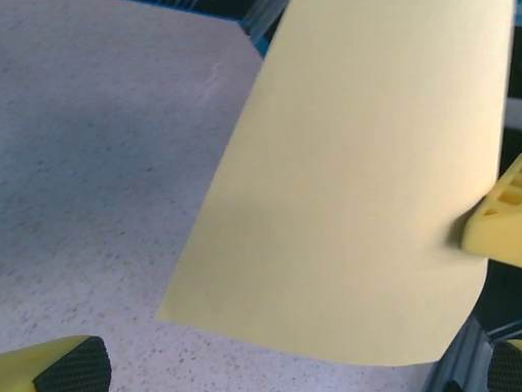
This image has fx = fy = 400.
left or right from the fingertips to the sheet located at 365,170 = Right.
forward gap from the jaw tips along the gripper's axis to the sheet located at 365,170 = 0.075 m.
